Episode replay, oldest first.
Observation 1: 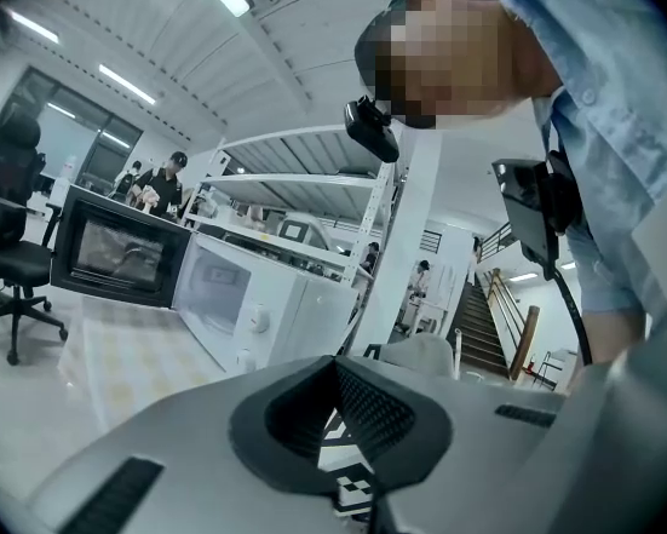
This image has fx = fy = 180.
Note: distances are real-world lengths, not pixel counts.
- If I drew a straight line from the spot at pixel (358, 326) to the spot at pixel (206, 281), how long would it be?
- roughly 0.98m
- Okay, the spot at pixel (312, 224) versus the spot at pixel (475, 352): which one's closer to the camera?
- the spot at pixel (312, 224)
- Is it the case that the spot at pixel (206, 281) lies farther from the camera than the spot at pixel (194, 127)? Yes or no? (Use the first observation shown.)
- no
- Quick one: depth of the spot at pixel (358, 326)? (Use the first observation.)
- roughly 1.21m
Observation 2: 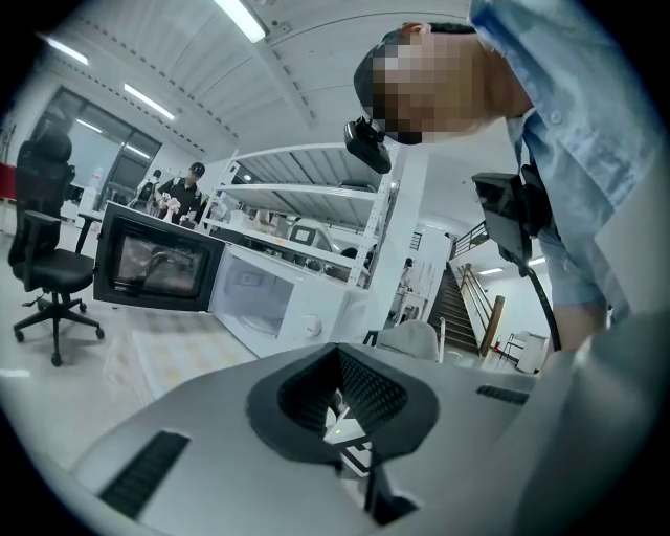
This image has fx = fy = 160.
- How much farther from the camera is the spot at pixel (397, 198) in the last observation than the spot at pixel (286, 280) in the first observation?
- 1.03m
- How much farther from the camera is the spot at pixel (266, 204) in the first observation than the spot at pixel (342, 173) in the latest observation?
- 0.45m
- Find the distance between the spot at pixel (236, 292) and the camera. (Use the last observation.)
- roughly 0.52m
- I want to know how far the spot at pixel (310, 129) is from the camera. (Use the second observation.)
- roughly 1.79m
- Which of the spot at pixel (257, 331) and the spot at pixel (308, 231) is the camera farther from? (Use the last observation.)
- the spot at pixel (308, 231)
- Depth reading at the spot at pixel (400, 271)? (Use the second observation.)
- roughly 1.21m
